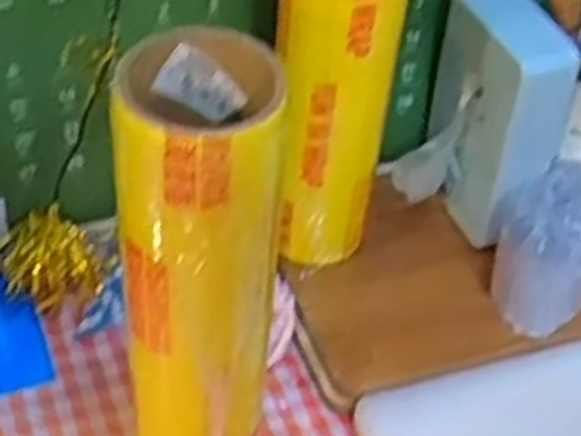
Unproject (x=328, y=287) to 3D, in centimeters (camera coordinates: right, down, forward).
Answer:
(3.3, 6.0, 90.2)

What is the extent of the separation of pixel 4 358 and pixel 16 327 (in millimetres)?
28

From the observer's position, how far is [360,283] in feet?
2.97

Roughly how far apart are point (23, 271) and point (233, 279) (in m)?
0.33

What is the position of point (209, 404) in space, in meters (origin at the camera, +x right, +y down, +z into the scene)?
(-0.051, 0.117, 0.656)

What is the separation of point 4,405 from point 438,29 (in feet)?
1.53

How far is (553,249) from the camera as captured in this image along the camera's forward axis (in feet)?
2.66

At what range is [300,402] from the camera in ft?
2.77

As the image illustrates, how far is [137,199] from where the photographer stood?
55.8cm

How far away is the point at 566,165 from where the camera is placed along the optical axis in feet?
2.85

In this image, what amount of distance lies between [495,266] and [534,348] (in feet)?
0.25

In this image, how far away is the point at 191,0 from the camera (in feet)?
2.67

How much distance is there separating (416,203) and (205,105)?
1.153 feet

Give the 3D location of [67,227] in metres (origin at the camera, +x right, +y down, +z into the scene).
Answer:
(-0.182, 0.009, 0.867)

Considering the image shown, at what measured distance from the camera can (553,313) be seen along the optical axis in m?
0.84

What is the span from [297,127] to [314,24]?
0.279 feet

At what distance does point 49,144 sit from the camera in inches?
33.26

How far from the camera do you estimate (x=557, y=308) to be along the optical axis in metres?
0.84
